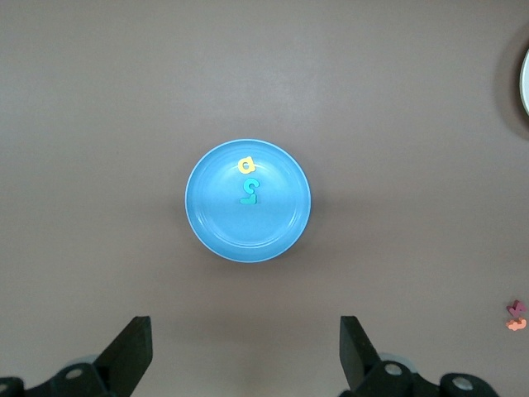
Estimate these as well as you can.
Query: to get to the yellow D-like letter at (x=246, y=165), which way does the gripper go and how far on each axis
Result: Left 23 mm, up 90 mm and forward 356 mm
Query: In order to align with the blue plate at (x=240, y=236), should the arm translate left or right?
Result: Left
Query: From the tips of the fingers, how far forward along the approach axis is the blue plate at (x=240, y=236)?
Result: About 366 mm
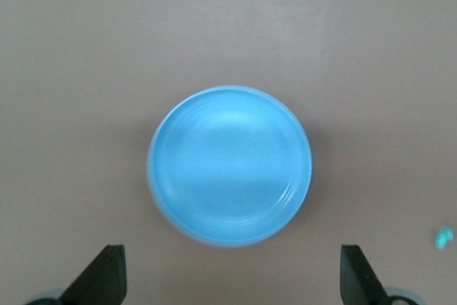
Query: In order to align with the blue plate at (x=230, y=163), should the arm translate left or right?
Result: Left
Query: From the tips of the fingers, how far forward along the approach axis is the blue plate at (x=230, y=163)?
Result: About 296 mm
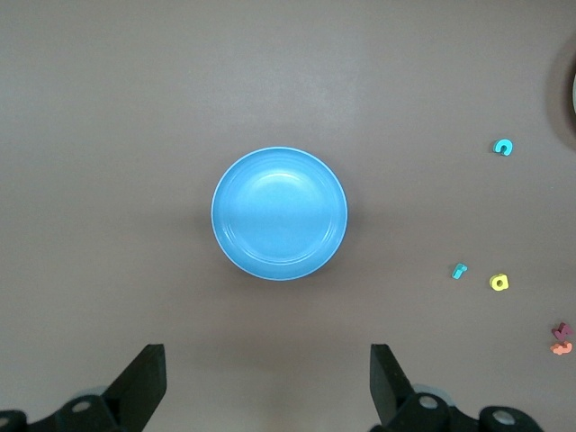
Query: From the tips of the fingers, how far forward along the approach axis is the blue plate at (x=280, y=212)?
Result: About 365 mm
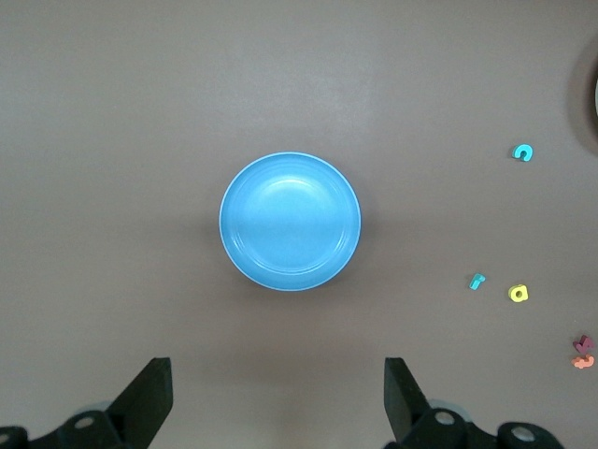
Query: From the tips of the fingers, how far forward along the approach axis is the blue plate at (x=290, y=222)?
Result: About 365 mm
